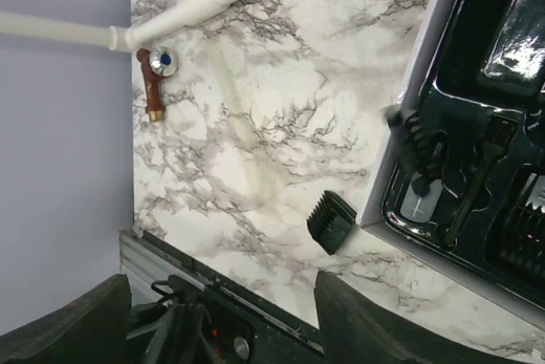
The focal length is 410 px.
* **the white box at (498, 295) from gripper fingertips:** 0.186 meters
